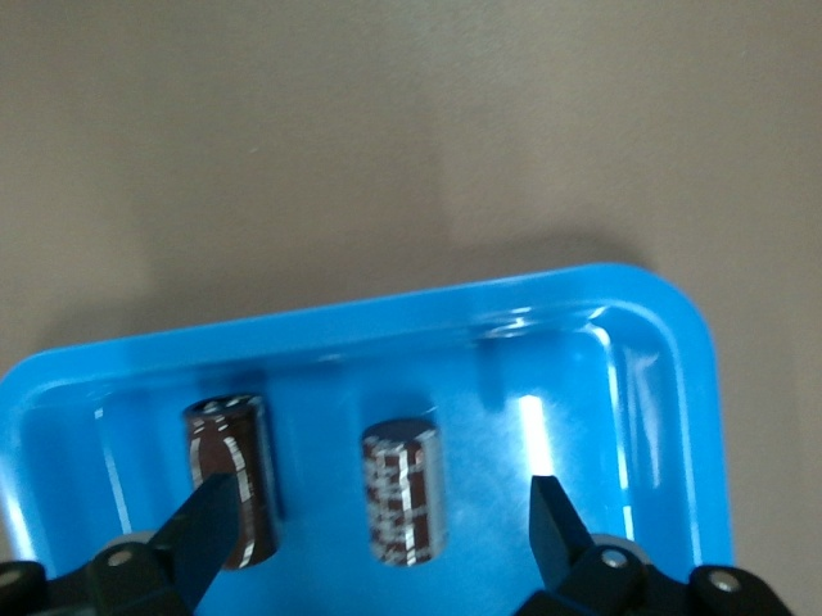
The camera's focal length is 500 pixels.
Image-frame vertical shift to point the fingers at the brown cylindrical capacitor near (401, 448): Up.
measured depth of the brown cylindrical capacitor near (401, 448): 17 cm.
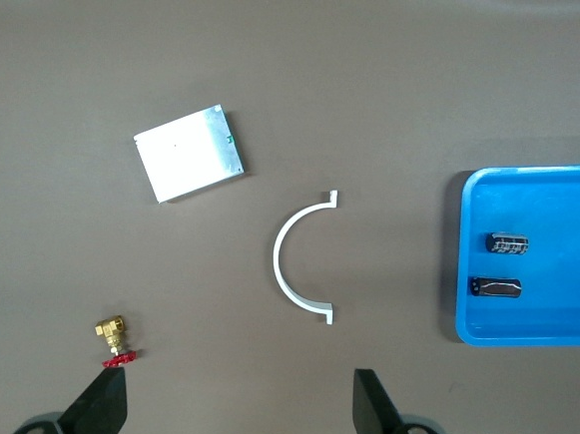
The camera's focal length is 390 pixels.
measured depth of the curved strip near (323, 308): 58 cm.
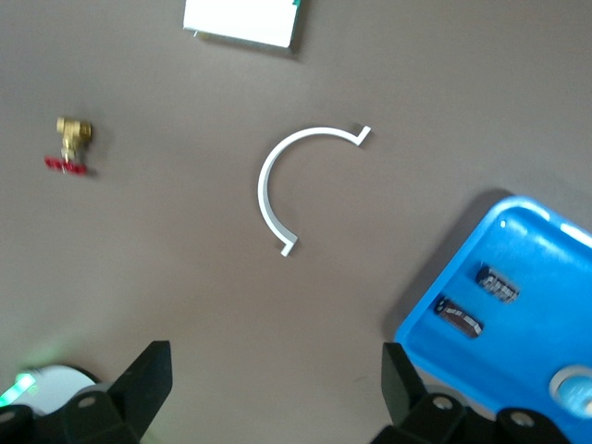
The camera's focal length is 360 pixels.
measured depth of the curved strip near (284, 235): 48 cm.
